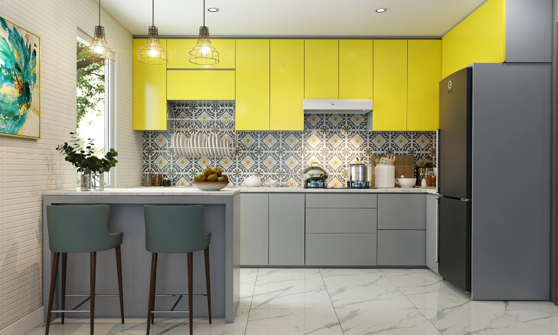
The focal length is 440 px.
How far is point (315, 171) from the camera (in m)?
4.836
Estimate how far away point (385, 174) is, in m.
4.930
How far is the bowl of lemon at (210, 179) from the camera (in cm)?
318.8
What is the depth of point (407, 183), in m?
4.914
